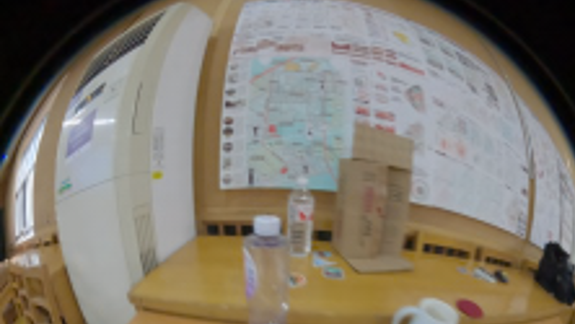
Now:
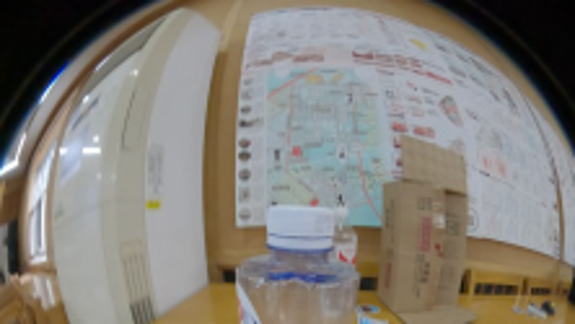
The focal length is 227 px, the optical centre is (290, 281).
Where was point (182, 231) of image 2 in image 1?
[177, 195]
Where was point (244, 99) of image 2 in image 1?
[230, 83]
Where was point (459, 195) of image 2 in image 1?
[404, 171]
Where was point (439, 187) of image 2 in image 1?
[383, 165]
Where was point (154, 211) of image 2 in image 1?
[157, 180]
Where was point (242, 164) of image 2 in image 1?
[225, 138]
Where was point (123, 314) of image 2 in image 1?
[133, 263]
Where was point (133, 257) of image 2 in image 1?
[142, 217]
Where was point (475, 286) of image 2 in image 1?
[423, 245]
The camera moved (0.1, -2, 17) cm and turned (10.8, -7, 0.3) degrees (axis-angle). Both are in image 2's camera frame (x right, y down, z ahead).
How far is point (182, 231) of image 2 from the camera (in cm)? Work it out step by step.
Match in image 1: (177, 195)
Lens distortion: too large to triangulate
Estimated depth ≈ 56.2 cm
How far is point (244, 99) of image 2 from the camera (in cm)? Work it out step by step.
Match in image 1: (230, 83)
Lens distortion: too large to triangulate
Estimated depth ≈ 57.2 cm
